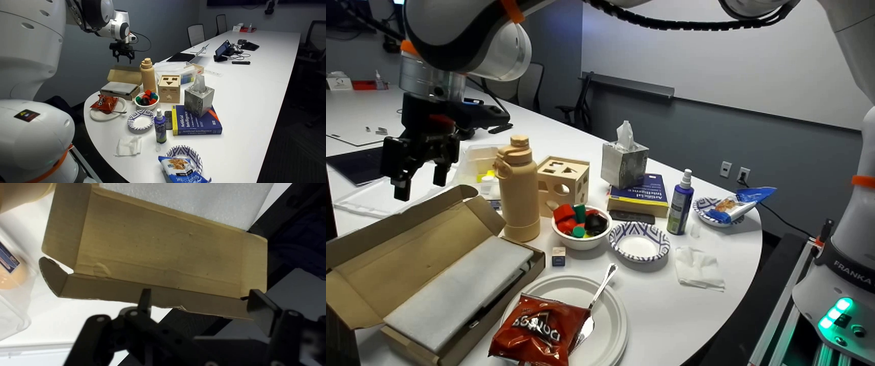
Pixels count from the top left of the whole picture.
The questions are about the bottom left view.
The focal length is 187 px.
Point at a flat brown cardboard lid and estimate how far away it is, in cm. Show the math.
Position in the image: (158, 249)
Edge pixels: (44, 235), (267, 263)
Span in the image = √((267 - 44)² + (263 - 235)²) = 225 px
Actual span ≈ 32.9 cm
Depth = focal length · actual span / span in the image = 187 · 32.9 / 225 = 27.3 cm
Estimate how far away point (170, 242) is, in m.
0.282
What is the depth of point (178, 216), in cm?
28.7
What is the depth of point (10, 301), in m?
0.253
